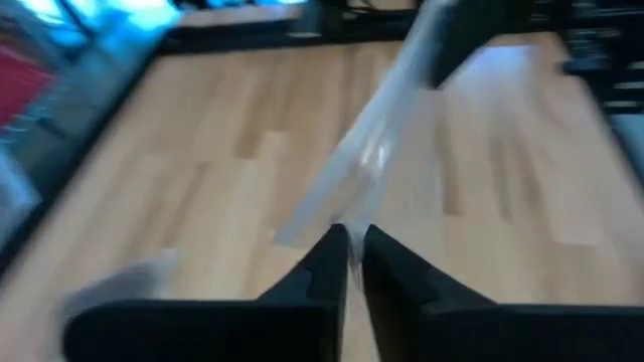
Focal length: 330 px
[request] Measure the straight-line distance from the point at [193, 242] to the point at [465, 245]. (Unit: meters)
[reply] 0.308 m.
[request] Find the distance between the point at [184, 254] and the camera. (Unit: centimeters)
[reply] 38.2 cm.
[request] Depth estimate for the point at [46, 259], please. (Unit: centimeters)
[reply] 40.6 cm.
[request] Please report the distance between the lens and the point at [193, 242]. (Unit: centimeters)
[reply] 39.0 cm.
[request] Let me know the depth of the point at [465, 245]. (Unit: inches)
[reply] 13.4 in.
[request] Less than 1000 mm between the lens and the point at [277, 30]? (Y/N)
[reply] Y.
